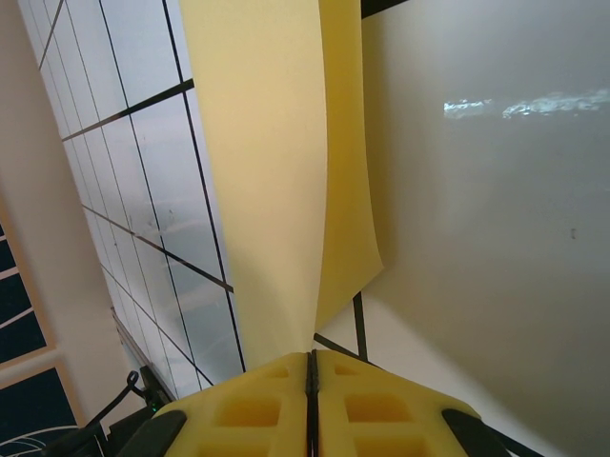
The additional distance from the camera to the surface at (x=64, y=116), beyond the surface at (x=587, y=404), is 40.9 cm.
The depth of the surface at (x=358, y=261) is 10.0 cm.
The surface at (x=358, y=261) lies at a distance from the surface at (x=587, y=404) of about 5.5 cm.
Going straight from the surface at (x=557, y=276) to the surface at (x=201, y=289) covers 20.2 cm.
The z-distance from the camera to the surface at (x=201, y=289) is 23.5 cm.
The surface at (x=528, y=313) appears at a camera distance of 7.4 cm.
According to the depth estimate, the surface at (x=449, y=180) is 8.0 cm from the camera.
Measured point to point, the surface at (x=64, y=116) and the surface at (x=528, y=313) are 56.3 cm apart.
